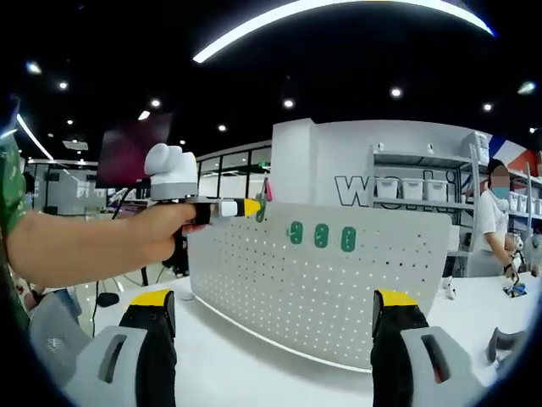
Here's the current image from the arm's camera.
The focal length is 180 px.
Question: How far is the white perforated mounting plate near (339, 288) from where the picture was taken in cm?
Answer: approximately 29.8 centimetres

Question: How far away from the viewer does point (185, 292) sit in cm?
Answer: approximately 59.8 centimetres

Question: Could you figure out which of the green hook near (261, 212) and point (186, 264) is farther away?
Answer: point (186, 264)

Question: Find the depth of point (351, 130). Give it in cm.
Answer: approximately 249.4 centimetres

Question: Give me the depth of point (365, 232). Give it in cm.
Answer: approximately 27.6 centimetres

